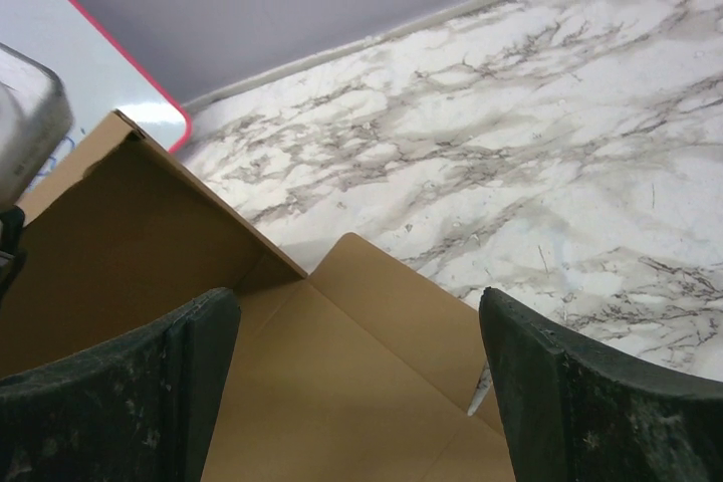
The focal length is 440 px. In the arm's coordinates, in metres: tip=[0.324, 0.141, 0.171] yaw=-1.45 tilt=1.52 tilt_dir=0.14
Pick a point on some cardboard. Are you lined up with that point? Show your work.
Cardboard: at (358, 355)
Going straight down, the gripper lands at: (474, 416)
Error right in the image ~ -0.078 m
Error up in the image ~ 0.052 m
Image right, in the arm's axes = (cos(yaw), sin(yaw)) = (cos(-1.45), sin(-1.45)) = (0.121, -0.993)
Image up, in the arm's axes = (-sin(yaw), cos(yaw)) = (0.993, 0.121)
Move = error right * image right + error up * image up = -0.078 * (0.121, -0.993) + 0.052 * (0.993, 0.121) = (0.042, 0.084) m
Goal = tip + move = (0.324, 0.141) + (0.042, 0.084) = (0.366, 0.225) m
Length of the move = sqrt(0.042**2 + 0.084**2) = 0.094 m
Lined up (within 0.02 m)? 0.094 >= 0.02, so no
